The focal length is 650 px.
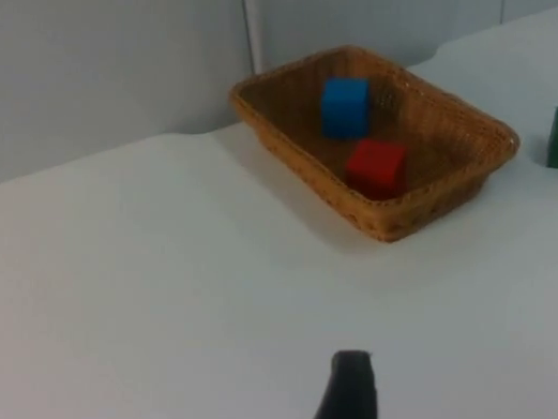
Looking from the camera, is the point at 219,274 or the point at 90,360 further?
the point at 219,274

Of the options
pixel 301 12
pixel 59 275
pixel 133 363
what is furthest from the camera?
pixel 301 12

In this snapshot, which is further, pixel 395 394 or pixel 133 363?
pixel 133 363

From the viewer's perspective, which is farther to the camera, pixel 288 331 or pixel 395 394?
pixel 288 331

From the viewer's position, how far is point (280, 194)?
0.70m

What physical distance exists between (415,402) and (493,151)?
0.931 feet

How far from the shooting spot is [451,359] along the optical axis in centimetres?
52.2

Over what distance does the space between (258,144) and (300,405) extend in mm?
361

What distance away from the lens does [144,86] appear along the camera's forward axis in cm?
76.7

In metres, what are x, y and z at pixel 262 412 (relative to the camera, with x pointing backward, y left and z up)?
(-0.500, 0.012, -0.154)

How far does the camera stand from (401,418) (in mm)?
486

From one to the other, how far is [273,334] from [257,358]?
2.7cm

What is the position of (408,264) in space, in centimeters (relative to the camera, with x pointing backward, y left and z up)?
(-60.7, -12.1, -5.1)

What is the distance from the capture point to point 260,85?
0.77m

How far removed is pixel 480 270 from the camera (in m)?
0.59

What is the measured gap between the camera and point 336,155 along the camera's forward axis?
28.73 inches

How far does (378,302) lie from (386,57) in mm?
443

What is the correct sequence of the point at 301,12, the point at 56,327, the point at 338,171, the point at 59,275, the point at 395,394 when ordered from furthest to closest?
the point at 301,12 → the point at 338,171 → the point at 59,275 → the point at 56,327 → the point at 395,394

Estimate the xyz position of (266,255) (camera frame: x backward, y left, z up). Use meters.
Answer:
(-0.632, 0.012, -0.044)

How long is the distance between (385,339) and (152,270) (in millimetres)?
230

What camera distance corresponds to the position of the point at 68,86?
0.73m

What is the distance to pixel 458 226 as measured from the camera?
2.103 ft

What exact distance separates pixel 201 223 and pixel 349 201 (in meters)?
0.17
